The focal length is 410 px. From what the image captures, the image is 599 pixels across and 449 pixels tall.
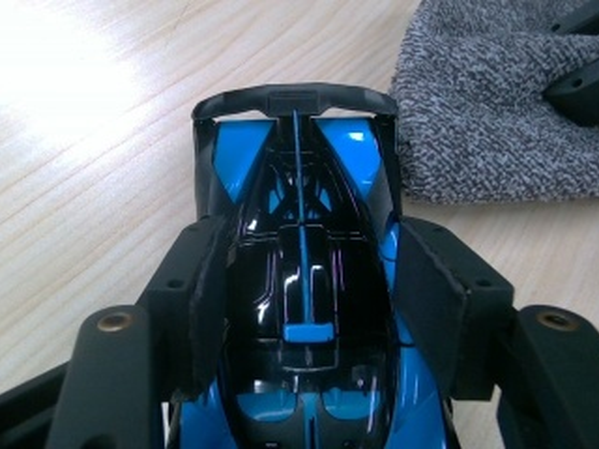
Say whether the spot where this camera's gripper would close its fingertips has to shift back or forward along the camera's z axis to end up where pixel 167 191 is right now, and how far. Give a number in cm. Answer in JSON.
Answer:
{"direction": "forward", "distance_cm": 4.2}

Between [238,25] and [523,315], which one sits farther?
[238,25]

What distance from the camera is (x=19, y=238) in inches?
5.58

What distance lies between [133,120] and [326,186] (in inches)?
4.47

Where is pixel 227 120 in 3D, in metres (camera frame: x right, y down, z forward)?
(-0.023, -0.033, 0.127)

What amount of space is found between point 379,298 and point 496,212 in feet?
0.29

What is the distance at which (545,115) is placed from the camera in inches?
5.84

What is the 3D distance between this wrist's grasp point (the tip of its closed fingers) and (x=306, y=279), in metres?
0.03

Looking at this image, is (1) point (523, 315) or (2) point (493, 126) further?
(2) point (493, 126)

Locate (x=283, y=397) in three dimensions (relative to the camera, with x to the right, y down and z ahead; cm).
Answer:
(-0.3, 3.5, 8.1)

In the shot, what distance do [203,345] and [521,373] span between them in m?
0.05

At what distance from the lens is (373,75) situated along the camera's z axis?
0.20 meters

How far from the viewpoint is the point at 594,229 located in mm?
155

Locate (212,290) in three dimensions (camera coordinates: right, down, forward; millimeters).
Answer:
(-17, 13, 78)

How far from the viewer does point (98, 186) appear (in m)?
0.16

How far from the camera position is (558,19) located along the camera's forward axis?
0.563 feet

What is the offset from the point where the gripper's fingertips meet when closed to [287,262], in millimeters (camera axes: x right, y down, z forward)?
(-5, 1, -24)

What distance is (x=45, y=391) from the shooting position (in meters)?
0.06

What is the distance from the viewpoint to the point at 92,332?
0.06m

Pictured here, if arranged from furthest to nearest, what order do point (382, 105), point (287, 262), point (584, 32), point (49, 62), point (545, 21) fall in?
point (49, 62) → point (545, 21) → point (584, 32) → point (382, 105) → point (287, 262)

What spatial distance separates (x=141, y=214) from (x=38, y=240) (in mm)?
38

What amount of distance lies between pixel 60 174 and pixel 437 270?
0.15m

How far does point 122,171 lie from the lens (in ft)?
0.53

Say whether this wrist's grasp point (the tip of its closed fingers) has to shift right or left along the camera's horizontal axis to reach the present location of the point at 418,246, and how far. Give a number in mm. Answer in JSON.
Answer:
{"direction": "right", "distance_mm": 22}

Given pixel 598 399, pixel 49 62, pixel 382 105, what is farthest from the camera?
pixel 49 62

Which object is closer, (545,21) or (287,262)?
(287,262)

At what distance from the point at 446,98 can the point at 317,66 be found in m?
0.08
